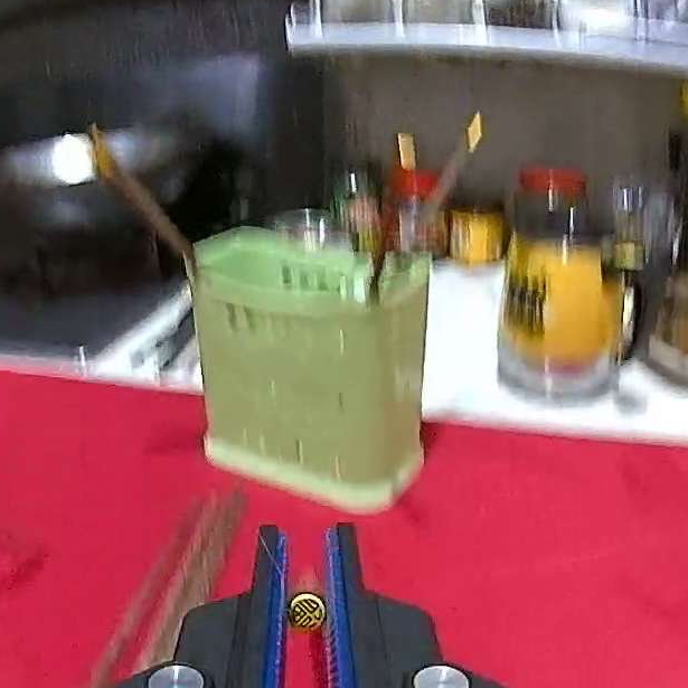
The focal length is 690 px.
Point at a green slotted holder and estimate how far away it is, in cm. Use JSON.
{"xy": [312, 376], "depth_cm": 39.8}
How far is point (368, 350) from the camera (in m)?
0.376
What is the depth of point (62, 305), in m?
0.728
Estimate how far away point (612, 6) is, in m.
0.618
